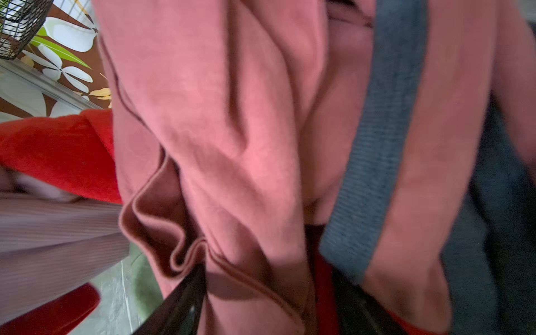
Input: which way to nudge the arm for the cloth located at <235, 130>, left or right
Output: Left
